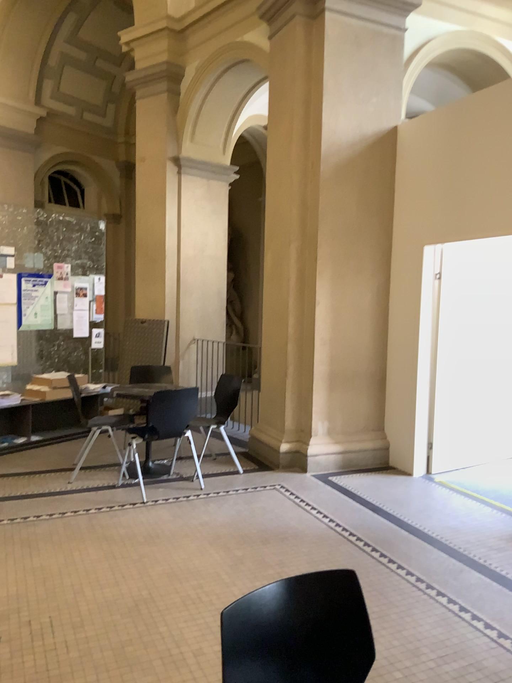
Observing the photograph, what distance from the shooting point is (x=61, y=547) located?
131 inches

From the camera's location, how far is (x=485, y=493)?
4285 mm

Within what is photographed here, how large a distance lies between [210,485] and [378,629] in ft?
7.02

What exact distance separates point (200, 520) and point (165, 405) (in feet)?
2.91

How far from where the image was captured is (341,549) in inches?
134

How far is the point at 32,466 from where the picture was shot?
15.5 feet

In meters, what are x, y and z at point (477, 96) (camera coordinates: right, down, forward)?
(1.67, -1.84, 4.28)

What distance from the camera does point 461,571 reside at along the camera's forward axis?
316 centimetres

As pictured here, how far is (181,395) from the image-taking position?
422 cm

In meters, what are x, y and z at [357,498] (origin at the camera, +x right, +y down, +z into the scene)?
(0.76, 1.21, 4.28)

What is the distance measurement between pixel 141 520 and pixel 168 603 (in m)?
1.06

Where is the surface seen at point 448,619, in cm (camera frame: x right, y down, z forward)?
(90, 132, 267)

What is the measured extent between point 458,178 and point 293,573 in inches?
125

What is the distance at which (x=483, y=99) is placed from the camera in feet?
13.9

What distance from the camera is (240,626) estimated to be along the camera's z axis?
4.16ft

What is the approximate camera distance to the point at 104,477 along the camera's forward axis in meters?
4.55
